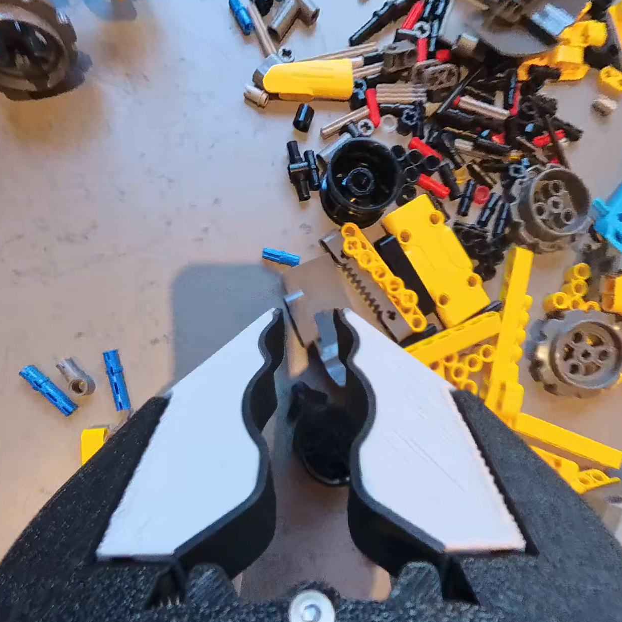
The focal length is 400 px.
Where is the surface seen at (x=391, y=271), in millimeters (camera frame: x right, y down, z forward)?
(35, -16, 178)

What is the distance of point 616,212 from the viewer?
0.192m

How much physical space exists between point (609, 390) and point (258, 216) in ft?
0.601

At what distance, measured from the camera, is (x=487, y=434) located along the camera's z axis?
8.2 cm

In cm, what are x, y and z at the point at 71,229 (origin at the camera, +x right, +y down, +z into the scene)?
(-9.6, -3.1, 16.9)

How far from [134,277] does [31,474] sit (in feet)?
0.282

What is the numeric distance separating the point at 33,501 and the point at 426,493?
157 millimetres

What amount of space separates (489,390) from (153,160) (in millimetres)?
173

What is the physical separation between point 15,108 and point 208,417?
0.165 metres

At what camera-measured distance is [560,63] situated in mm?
206

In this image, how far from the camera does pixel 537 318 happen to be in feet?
0.622

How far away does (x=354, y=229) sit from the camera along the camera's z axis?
17.7cm

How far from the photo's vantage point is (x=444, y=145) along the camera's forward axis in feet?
0.624

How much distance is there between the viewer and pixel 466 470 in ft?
0.240

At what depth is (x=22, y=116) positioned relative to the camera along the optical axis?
6.84 inches

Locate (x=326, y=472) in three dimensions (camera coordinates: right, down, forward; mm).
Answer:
(6, 62, 147)

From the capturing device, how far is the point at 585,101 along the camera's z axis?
0.211 metres
